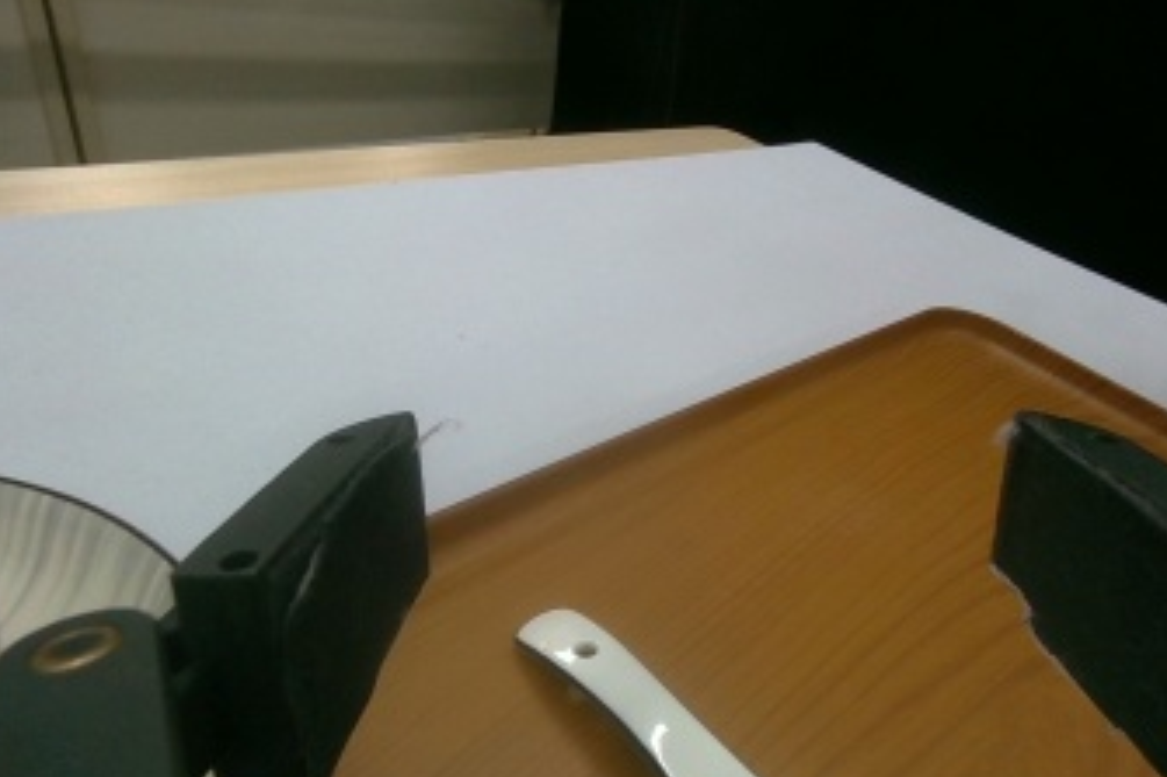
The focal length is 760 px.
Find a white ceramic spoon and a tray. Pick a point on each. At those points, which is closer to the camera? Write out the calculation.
White ceramic spoon: at (614, 670), depth ≈ 17.1 cm
Tray: at (764, 534), depth ≈ 23.6 cm
Comparison: 17.1 < 23.6
Answer: white ceramic spoon
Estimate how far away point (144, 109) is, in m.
1.21
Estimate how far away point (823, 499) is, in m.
0.26
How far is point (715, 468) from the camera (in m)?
0.26
